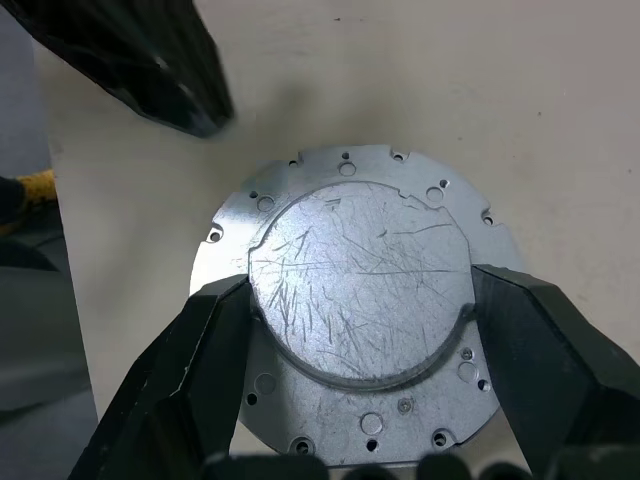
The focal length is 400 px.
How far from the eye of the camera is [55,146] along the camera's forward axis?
0.517 ft

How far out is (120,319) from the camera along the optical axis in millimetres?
134

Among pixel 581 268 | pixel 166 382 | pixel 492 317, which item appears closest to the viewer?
pixel 166 382

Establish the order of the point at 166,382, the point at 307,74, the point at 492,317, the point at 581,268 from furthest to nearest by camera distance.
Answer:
the point at 307,74 → the point at 581,268 → the point at 492,317 → the point at 166,382

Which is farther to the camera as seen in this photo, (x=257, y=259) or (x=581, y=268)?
(x=581, y=268)

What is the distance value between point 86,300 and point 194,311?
0.083 m

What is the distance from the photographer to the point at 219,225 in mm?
108

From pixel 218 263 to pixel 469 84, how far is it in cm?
13.4

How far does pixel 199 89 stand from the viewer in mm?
89

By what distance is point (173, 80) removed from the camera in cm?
8.3

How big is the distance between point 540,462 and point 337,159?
0.272 ft

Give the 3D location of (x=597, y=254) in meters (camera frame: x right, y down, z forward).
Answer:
(0.102, 0.005, 0.141)

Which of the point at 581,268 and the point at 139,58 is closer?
the point at 139,58

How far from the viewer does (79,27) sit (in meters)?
0.079

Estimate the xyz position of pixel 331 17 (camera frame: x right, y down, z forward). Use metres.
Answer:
(0.008, -0.104, 0.182)

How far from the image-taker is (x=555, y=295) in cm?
7.4

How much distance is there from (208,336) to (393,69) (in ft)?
0.482

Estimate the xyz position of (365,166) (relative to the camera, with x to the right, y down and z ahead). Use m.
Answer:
(0.014, -0.021, 0.111)

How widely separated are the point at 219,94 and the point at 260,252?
0.040m

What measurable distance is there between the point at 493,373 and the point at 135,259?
0.392ft

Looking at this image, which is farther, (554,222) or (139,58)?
(554,222)

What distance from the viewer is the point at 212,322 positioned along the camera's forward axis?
7.3cm

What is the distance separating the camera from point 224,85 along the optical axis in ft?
0.317
